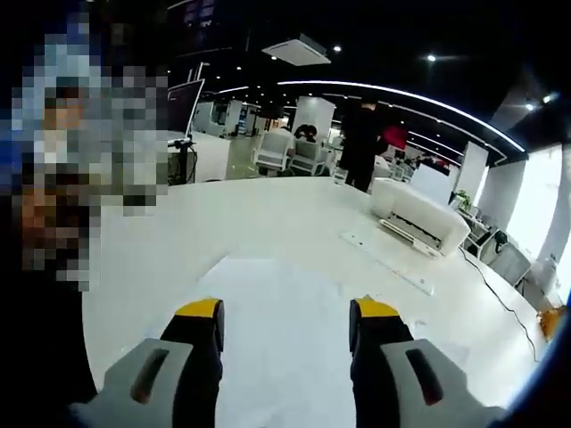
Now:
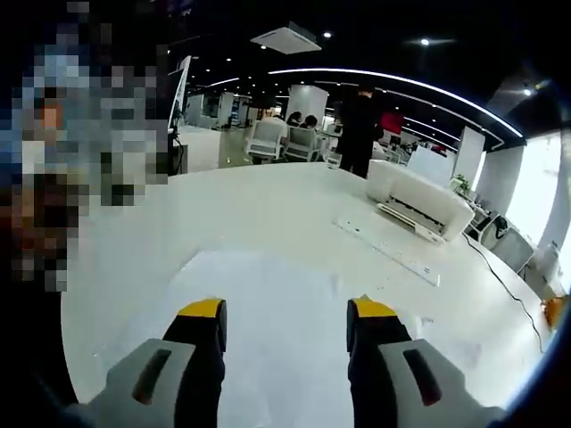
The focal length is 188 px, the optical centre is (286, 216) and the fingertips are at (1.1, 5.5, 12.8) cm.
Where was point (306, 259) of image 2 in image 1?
[314, 268]
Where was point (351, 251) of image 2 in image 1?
[353, 263]
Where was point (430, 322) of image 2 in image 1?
[423, 325]
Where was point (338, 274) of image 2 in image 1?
[342, 282]
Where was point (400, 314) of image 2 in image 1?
[401, 315]
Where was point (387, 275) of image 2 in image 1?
[385, 284]
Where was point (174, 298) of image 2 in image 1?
[185, 298]
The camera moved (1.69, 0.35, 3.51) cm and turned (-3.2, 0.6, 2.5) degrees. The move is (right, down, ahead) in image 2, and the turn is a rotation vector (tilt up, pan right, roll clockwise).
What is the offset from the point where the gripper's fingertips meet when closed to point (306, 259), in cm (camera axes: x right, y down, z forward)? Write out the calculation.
In image 1: (314, 268)
Lens distortion: small
With the camera's turn undone = (314, 268) rotated by (3.2, -0.6, -2.5) degrees = (314, 256)
Disparity in x = 314 - 306 = 8 px, too small to triangulate
Estimated depth: about 30.7 cm
Right of the camera: about 3.4 cm
Down from the camera: about 7.1 cm
Offset = (right, down, depth) - fingertips = (3.4, 7.1, 30.7) - (1.1, 5.5, 12.8) = (2.3, 1.6, 17.9) cm
Would closing now pinch that exact spot? no
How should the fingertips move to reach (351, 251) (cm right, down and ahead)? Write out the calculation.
In image 1: (353, 263)
Lens distortion: small
With the camera's turn undone = (353, 263) rotated by (3.2, -0.6, -2.5) degrees = (352, 249)
Disparity in y = 249 - 251 = -2 px, too small to triangulate
Estimated depth: about 34.5 cm
Right of the camera: about 12.6 cm
Down from the camera: about 6.9 cm
Offset = (right, down, depth) - fingertips = (12.6, 6.9, 34.5) - (1.1, 5.5, 12.8) = (11.5, 1.4, 21.7) cm
Would closing now pinch that exact spot? no
